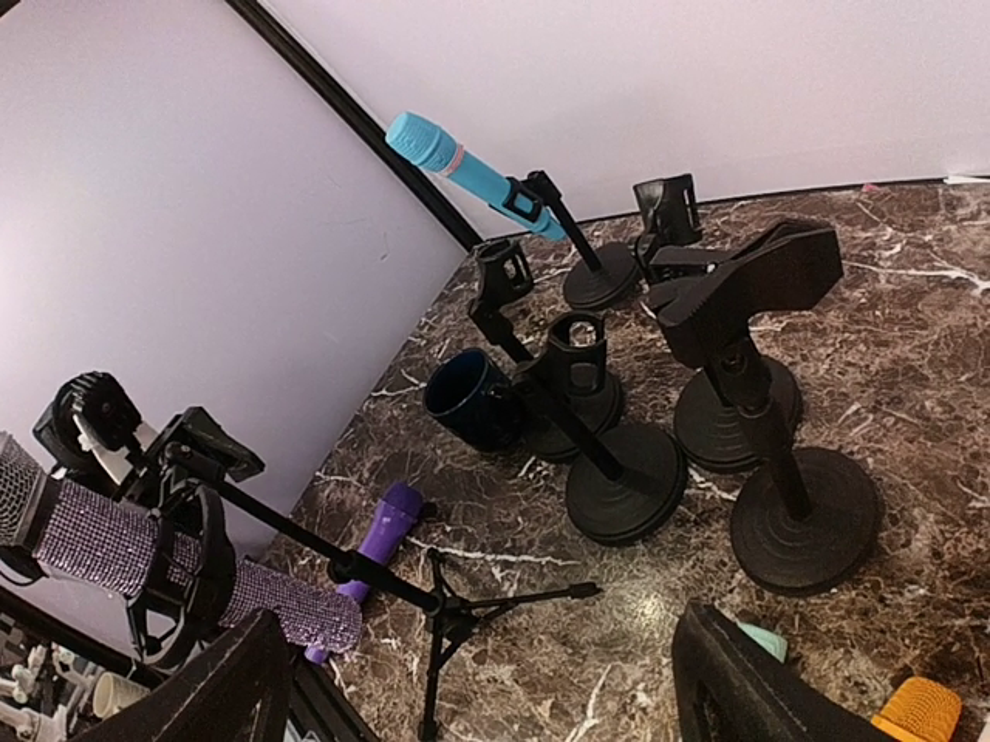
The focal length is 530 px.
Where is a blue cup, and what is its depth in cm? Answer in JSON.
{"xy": [492, 405], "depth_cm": 53.4}
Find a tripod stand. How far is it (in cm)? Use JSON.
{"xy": [455, 617], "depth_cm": 40.5}
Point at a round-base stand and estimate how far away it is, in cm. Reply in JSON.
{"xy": [792, 557], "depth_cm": 28.8}
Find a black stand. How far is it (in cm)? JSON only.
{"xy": [806, 513], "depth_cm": 29.6}
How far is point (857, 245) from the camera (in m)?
0.413
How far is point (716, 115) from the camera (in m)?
0.522
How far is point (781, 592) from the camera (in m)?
0.289
